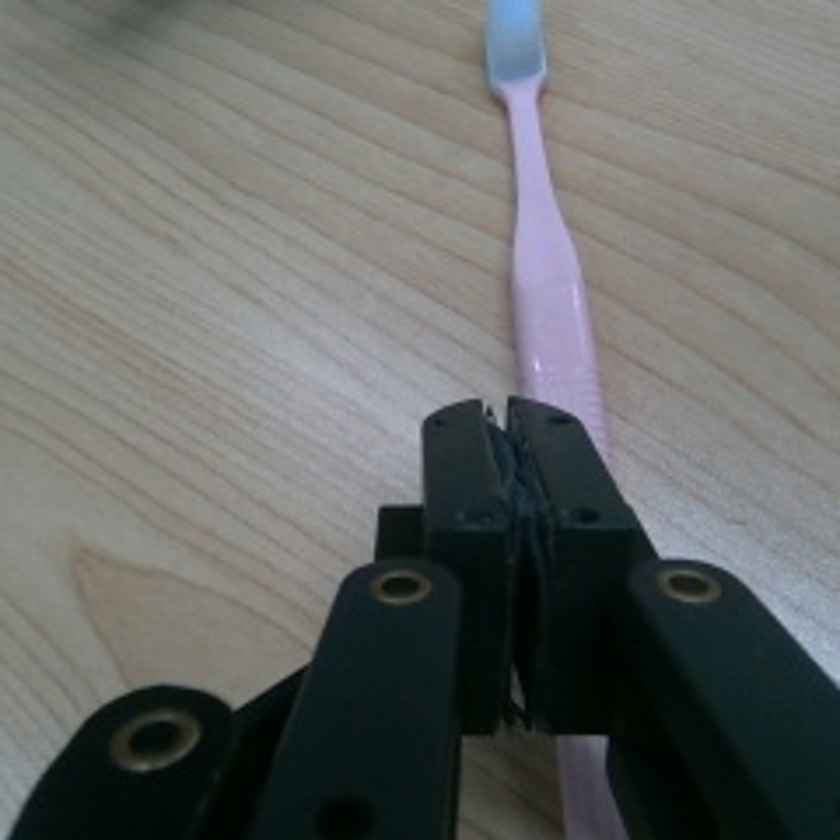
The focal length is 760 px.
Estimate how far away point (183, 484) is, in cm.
13.3
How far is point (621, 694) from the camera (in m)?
0.072
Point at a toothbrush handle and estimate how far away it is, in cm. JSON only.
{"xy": [551, 309], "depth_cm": 13.5}
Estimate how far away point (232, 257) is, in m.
0.157
